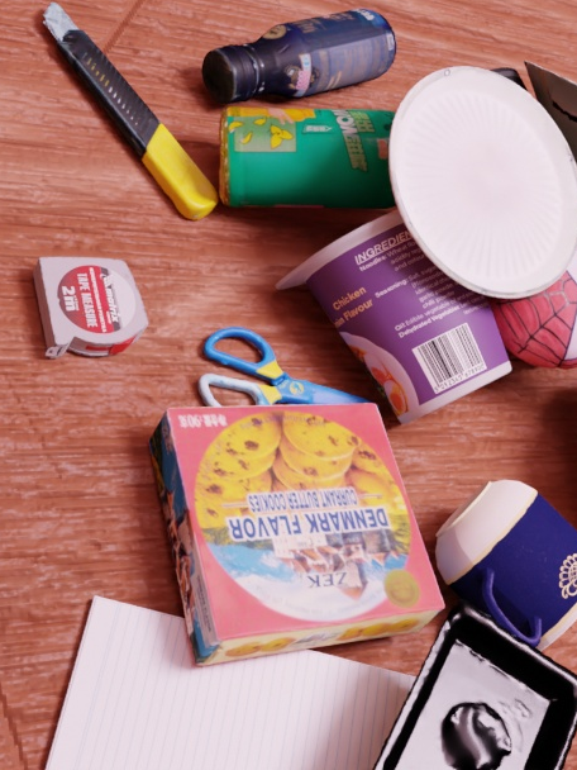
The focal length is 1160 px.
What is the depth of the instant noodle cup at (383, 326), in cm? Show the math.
Endpoints: (333, 241), (473, 391)
Real size ≈ 13.7 cm
Apparent size = sqrt((473 - 333)^2 + (391 - 241)^2) = 205 px
Distance = focal length * real size / apparent size = 1160 * 13.7 / 205 = 77.5 cm
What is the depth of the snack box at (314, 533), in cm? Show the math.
Endpoints: (273, 406), (320, 647)
Real size ≈ 14.4 cm
Apparent size = sqrt((320 - 273)^2 + (647 - 406)^2) = 246 px
Distance = focal length * real size / apparent size = 1160 * 14.4 / 246 = 67.9 cm
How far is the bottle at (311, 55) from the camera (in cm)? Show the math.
Endpoints: (203, 78), (395, 39)
Real size ≈ 14.8 cm
Apparent size = sqrt((395 - 203)^2 + (78 - 39)^2) = 196 px
Distance = focal length * real size / apparent size = 1160 * 14.8 / 196 = 87.6 cm
